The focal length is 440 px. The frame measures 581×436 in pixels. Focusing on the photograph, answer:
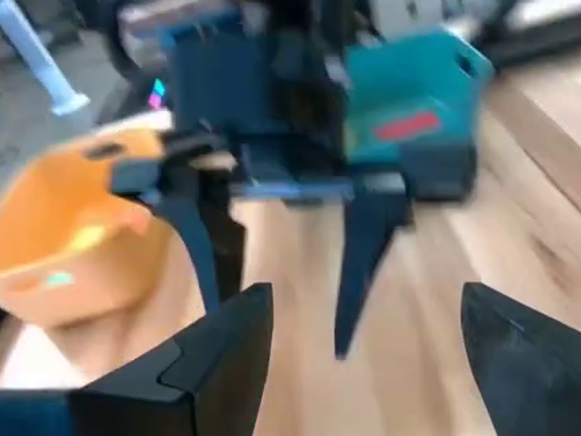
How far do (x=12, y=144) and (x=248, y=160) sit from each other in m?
3.73

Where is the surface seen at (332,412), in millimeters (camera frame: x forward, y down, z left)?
(257, 116, -25)

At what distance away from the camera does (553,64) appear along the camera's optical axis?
1.551ft

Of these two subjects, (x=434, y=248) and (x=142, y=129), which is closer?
(x=434, y=248)

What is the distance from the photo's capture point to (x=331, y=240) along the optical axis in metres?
0.37

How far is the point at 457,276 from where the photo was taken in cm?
30.0

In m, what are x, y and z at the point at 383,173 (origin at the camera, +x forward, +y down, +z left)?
(0.203, -0.021, -0.044)

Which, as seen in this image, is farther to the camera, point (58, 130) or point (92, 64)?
point (92, 64)

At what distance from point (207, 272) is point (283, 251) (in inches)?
6.63

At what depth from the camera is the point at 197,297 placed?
0.37m

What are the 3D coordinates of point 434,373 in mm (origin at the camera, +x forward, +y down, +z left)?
(254, 93, -86)

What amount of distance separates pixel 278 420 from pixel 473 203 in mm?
224

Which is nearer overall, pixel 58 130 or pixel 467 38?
pixel 467 38

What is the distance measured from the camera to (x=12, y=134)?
11.428ft

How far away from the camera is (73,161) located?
1.646 feet

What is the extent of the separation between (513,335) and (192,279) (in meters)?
0.34

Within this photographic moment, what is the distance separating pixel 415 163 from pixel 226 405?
0.15 metres

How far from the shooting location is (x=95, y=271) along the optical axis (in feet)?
1.16

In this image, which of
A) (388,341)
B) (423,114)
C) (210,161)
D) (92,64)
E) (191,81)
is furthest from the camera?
(92,64)

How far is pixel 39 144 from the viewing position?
3.20 meters

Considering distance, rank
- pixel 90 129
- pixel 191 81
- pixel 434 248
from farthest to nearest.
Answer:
pixel 90 129 → pixel 434 248 → pixel 191 81

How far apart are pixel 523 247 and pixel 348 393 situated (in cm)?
16.2

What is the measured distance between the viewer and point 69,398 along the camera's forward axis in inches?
1.44
